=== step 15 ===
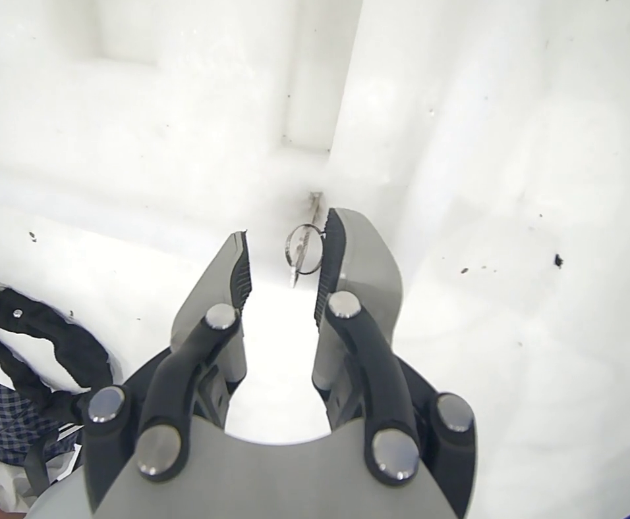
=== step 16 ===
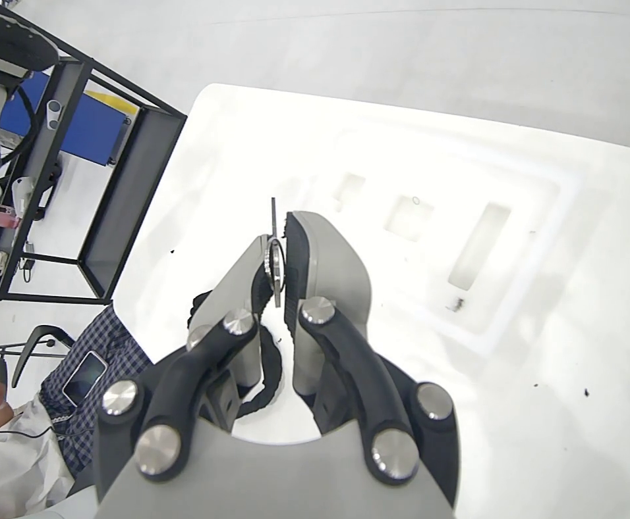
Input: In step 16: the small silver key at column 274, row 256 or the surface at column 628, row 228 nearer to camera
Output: small silver key at column 274, row 256
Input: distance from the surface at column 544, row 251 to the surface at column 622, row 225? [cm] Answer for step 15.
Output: 3.5
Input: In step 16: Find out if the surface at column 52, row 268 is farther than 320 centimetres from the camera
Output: no
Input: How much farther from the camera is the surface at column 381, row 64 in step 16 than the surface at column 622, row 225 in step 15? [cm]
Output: 95.7
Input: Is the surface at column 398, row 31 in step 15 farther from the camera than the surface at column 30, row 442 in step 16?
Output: no
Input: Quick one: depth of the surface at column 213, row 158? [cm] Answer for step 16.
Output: 62.3
